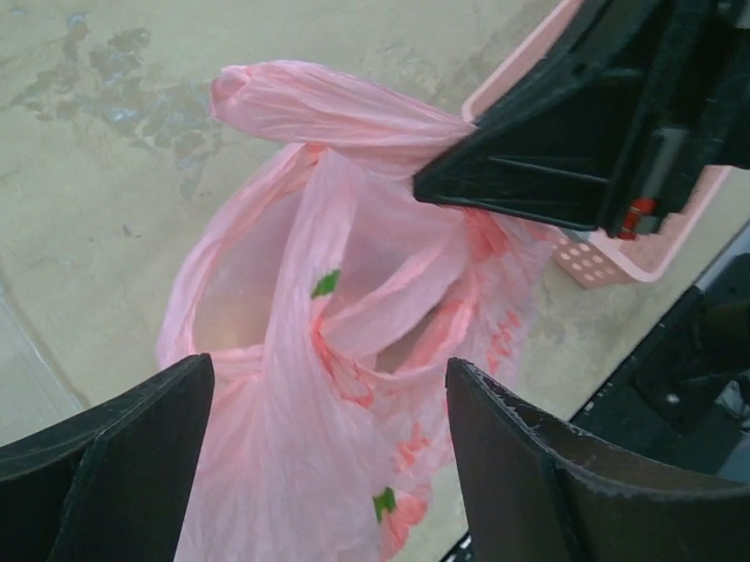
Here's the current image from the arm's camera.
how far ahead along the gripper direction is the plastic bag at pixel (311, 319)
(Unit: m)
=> 0.051 metres.
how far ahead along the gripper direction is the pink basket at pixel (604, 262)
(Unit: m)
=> 0.211 metres.
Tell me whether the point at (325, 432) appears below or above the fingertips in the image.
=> Below.
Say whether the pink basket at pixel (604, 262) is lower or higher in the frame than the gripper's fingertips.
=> Higher.
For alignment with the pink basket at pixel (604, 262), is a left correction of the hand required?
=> No.
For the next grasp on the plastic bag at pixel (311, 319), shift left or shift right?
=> Left.
